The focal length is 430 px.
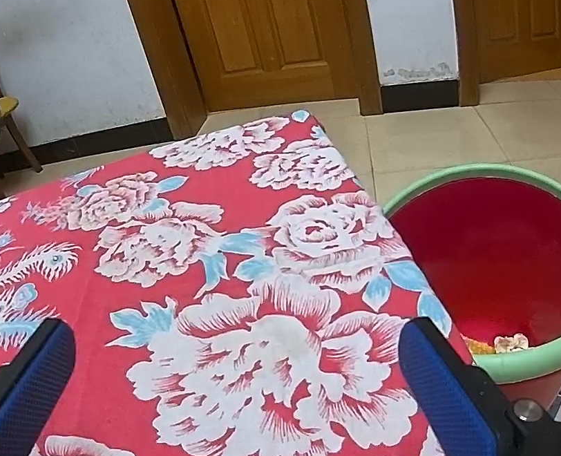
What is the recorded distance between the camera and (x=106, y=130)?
1997 millimetres

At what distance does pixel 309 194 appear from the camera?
1.304 ft

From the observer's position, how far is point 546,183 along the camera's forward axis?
36.0 centimetres

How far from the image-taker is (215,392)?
0.806 feet

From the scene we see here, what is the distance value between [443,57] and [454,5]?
0.761 feet

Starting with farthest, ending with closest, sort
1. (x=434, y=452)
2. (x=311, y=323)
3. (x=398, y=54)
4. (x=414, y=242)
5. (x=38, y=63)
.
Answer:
(x=38, y=63), (x=398, y=54), (x=414, y=242), (x=311, y=323), (x=434, y=452)

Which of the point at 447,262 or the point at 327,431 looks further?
the point at 447,262

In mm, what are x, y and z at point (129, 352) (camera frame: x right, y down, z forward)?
(-106, 90, 282)

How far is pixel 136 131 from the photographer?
6.511 feet

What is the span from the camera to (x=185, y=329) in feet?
0.958

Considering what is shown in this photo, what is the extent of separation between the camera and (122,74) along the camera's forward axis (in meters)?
1.803

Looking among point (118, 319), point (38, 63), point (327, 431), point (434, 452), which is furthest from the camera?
point (38, 63)

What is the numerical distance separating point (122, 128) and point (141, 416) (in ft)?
6.492

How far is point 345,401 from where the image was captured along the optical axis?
0.734 ft

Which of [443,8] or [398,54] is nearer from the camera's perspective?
[443,8]

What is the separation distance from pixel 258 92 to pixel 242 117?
161 millimetres

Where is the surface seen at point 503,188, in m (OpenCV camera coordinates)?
(0.234, -0.037, 0.399)

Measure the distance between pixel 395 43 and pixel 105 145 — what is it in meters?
1.510

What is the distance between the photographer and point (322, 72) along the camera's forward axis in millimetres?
1915

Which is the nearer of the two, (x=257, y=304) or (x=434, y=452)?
(x=434, y=452)

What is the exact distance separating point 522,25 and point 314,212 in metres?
2.068

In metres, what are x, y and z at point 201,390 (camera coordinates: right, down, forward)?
(-0.047, 0.102, 0.248)

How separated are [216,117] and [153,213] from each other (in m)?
1.782
